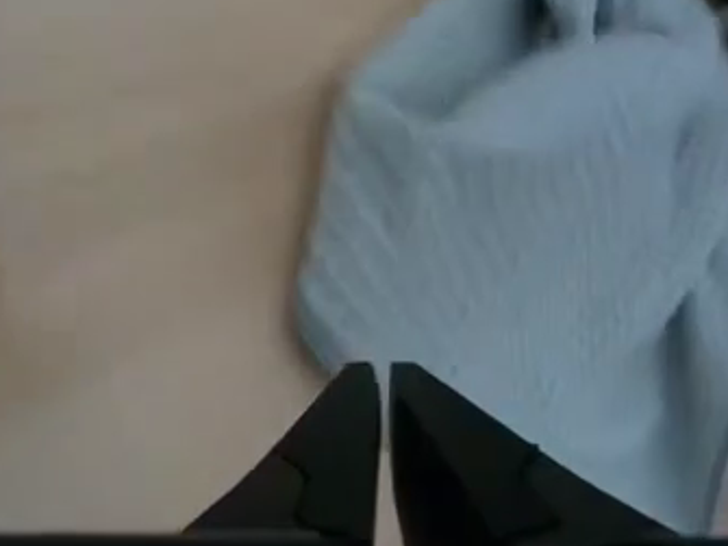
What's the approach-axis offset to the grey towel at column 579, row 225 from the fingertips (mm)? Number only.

138

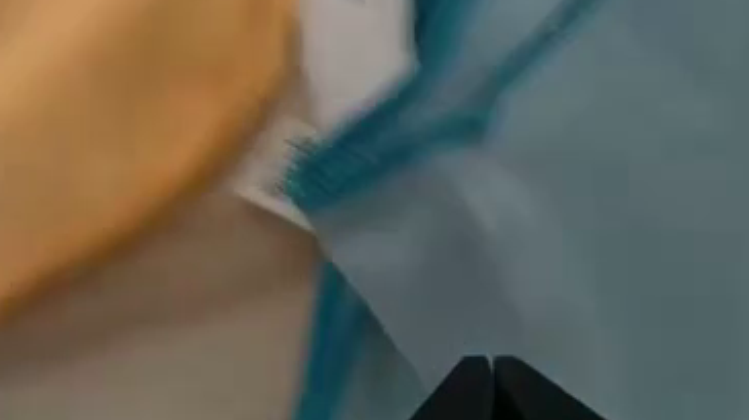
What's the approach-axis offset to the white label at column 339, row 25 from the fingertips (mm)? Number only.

84

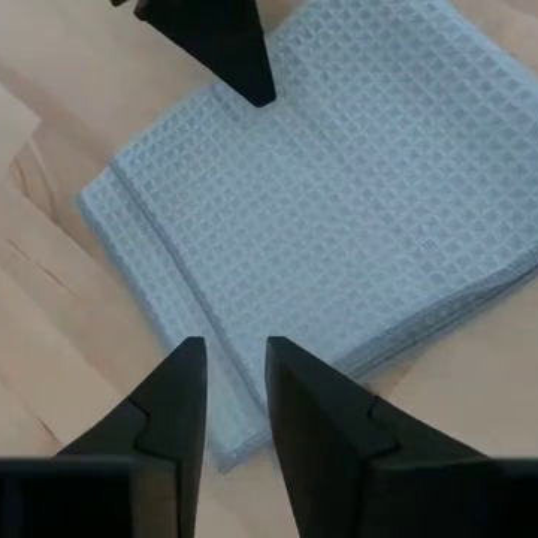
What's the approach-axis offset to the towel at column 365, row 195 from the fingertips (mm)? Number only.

140

